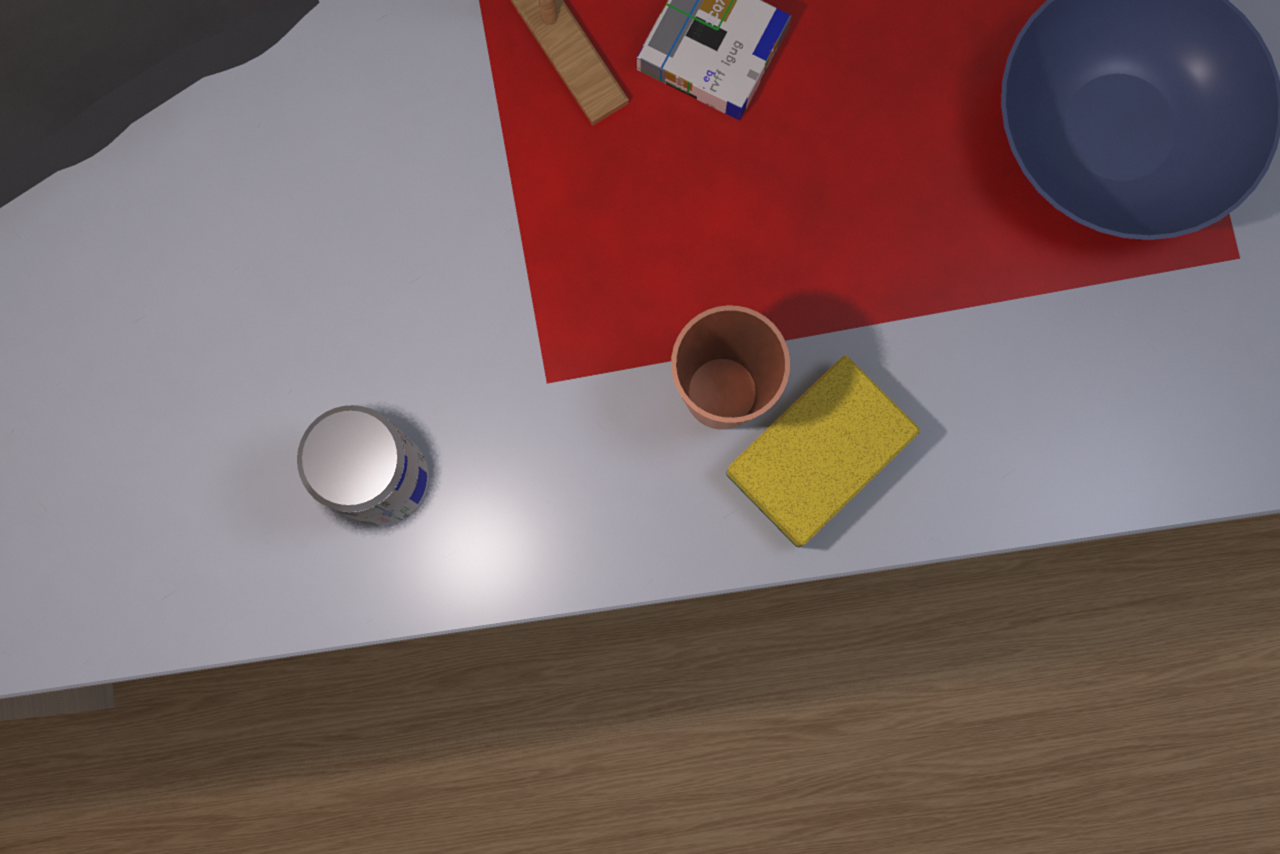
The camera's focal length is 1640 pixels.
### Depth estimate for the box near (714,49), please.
1137 mm

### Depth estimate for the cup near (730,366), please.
1130 mm

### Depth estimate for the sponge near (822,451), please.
1091 mm

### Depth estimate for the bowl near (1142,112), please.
1153 mm

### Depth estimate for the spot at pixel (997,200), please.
1149 mm

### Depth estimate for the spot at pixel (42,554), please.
1118 mm

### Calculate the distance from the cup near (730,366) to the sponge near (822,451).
91 mm

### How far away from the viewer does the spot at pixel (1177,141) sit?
1149 mm

